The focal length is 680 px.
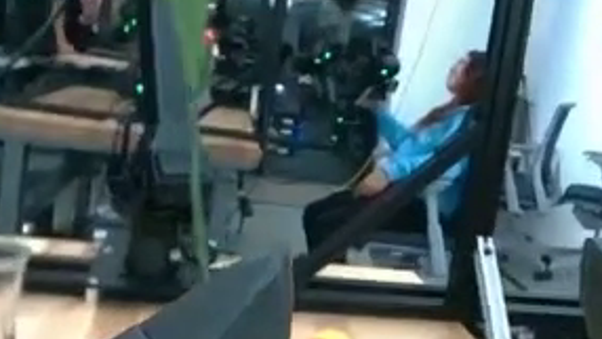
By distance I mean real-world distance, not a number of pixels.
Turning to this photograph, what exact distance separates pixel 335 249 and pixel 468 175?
0.582 ft

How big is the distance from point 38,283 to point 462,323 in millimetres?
470

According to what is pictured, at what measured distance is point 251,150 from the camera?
79.78 inches

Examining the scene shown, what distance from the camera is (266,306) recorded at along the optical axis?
0.292 ft

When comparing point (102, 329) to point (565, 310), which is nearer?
point (102, 329)

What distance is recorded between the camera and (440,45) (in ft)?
14.428

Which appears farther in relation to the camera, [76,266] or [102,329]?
[76,266]

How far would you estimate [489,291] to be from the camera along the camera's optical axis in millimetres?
753

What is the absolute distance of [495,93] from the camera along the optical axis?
765 millimetres

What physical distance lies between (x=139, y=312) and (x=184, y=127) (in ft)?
0.643

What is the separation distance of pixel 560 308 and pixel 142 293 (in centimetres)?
50.6

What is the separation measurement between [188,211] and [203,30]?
13.87 inches

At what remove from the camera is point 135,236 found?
753 millimetres

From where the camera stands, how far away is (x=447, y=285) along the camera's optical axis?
0.874m

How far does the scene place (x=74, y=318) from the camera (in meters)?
0.692

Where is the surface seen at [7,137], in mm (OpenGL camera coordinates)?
(-786, 87, -1940)

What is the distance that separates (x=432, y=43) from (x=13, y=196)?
3.058 m

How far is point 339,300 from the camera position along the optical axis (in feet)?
2.603

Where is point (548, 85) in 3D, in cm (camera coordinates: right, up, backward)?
(163.1, 55.4, -432.6)

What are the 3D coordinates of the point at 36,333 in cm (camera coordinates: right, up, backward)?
(-23.7, -14.9, -65.2)
